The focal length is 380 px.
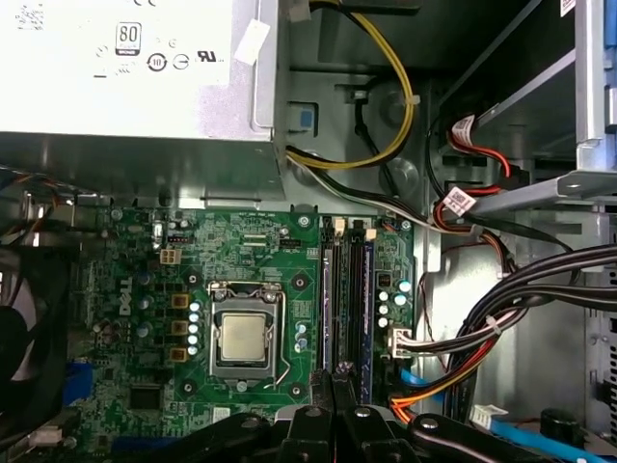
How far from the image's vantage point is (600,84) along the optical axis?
13.2 centimetres

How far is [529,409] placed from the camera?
0.287 meters

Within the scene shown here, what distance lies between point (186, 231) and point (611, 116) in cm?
24.0

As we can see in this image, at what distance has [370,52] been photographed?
10.07 inches

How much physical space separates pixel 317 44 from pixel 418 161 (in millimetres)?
110

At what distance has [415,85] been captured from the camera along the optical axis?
0.937ft

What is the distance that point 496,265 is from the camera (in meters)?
0.290

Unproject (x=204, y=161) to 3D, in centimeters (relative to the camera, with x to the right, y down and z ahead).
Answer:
(-4.4, -3.2, 16.4)

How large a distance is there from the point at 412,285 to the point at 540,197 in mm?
141

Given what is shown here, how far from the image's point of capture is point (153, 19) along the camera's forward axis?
13.2 centimetres

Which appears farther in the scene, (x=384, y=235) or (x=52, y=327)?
(x=384, y=235)

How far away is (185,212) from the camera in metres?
0.272

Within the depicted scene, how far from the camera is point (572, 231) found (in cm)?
23.3

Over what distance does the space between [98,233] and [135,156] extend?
133 millimetres

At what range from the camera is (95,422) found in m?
0.262

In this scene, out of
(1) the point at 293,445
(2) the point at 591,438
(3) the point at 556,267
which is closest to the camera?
(1) the point at 293,445

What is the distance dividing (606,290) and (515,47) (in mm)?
125

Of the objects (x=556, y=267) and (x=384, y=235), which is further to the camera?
(x=384, y=235)

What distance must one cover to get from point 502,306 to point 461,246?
7.5cm

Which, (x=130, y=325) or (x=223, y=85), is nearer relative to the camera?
(x=223, y=85)

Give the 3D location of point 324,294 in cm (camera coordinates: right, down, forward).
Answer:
(1.2, 4.0, 26.4)

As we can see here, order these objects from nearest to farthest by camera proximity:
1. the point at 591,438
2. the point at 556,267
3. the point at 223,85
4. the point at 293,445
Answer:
the point at 293,445 < the point at 223,85 < the point at 556,267 < the point at 591,438

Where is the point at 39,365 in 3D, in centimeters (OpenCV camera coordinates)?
(-14.5, 6.9, 20.4)
